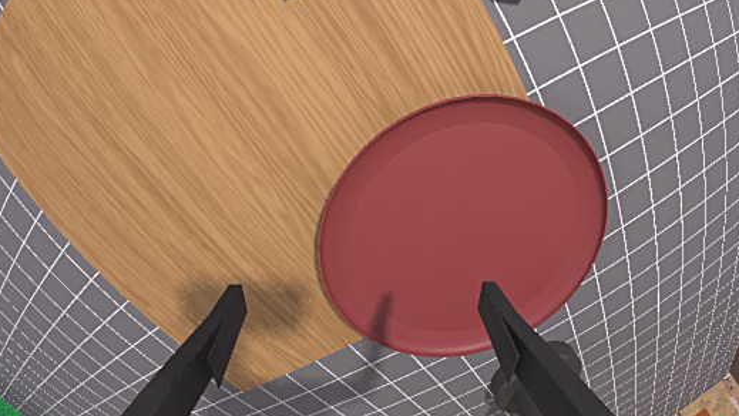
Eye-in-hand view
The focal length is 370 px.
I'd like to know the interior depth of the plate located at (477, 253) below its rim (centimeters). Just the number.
1.1

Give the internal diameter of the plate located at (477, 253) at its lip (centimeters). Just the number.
19.0

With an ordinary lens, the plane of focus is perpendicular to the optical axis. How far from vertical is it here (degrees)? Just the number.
63

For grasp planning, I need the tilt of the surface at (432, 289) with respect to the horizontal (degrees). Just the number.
0

